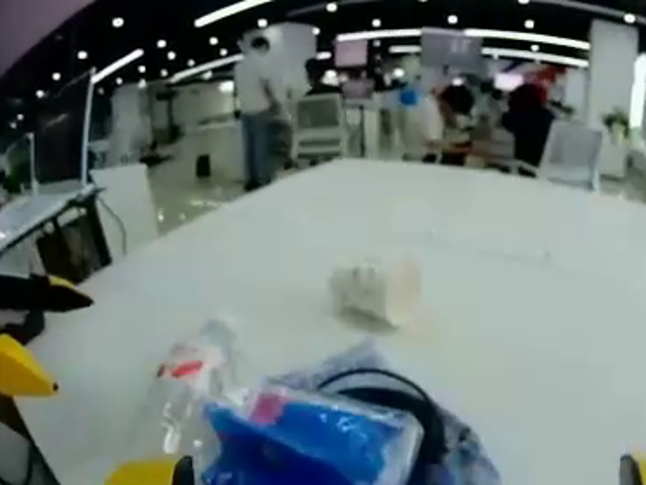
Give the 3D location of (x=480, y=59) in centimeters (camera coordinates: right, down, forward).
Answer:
(136.0, -179.6, 295.3)

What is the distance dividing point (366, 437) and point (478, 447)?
86 mm

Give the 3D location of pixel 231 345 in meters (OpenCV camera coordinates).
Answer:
(-0.092, 0.096, 0.343)

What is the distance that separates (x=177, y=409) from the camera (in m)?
0.239

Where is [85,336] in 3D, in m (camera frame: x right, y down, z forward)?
(-0.334, 0.108, 0.418)

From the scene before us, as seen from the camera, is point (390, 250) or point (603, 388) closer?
point (603, 388)

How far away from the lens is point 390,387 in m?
0.271

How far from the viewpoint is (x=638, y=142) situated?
2278 mm

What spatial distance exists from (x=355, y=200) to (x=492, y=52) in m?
5.487

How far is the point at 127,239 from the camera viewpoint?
195.5cm

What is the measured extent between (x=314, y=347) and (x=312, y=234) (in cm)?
30.8

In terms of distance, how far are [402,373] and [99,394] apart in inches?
12.54

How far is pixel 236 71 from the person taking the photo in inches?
136.08

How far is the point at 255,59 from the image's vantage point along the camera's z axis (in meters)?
3.409

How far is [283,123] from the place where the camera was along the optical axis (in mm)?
3536

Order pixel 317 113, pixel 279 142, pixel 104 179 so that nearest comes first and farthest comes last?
1. pixel 104 179
2. pixel 317 113
3. pixel 279 142

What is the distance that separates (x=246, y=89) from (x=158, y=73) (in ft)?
8.989

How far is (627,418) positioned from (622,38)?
5.944 m

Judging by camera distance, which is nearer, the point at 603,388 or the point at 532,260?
the point at 603,388

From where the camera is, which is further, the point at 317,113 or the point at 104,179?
the point at 317,113

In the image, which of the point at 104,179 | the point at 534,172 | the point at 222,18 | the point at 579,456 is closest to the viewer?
the point at 579,456

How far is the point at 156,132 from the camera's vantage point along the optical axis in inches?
198.62

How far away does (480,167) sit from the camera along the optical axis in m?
2.448
